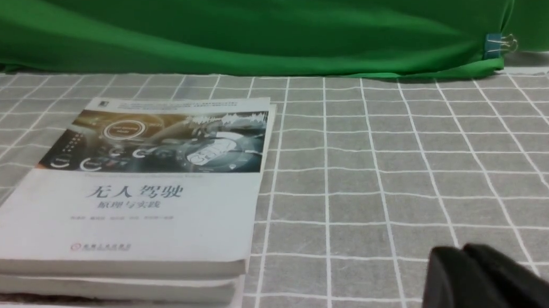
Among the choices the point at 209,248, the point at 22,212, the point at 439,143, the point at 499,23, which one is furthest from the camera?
the point at 499,23

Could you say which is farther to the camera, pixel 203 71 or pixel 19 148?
pixel 203 71

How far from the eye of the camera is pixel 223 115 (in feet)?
1.659

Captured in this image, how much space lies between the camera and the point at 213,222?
0.355 m

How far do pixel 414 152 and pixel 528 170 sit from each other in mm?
105

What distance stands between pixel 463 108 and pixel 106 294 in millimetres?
436

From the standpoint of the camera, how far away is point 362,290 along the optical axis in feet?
1.096

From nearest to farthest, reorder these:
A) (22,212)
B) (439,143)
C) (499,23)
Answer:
(22,212), (439,143), (499,23)

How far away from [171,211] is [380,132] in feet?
0.845

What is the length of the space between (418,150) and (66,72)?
51.0 centimetres

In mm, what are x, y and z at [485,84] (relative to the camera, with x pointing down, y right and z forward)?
(-91, 273, 617)

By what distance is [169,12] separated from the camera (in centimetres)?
66.0

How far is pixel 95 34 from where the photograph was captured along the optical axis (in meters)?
0.675

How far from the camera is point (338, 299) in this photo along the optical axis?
328 mm

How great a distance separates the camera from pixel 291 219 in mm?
403

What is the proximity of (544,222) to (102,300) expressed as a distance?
1.125 ft

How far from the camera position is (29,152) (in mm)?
517

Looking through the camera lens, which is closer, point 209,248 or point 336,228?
point 209,248

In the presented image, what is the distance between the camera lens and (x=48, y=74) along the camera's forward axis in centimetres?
70.8

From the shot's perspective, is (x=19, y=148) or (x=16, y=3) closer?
(x=19, y=148)

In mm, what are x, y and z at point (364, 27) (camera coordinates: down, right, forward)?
(-169, 119, 635)

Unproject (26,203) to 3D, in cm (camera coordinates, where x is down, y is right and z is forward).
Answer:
(3.9, -19.3, 38.1)

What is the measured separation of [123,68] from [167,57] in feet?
0.226
